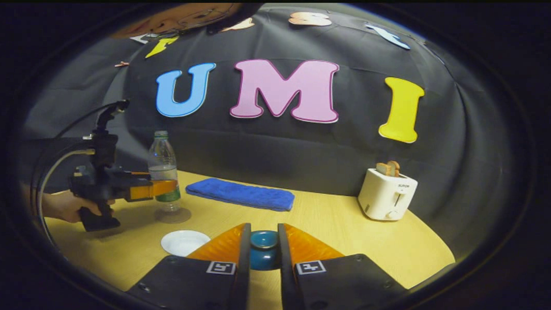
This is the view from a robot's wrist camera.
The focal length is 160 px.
* **point <304, 94> camera range:** 0.484 meters.
* **farthest of point <143, 143> and point <280, 70>:** Point <143, 143>.
* **d(point <174, 79>, point <143, 143>):** 0.406 meters.
* **point <304, 94>–point <224, 124> distance:** 0.318 meters.
* **point <224, 124> depth:** 0.565 meters.
* **point <304, 112> depth from viewpoint:** 0.502 meters.
* **depth at point <209, 186>:** 0.497 meters.
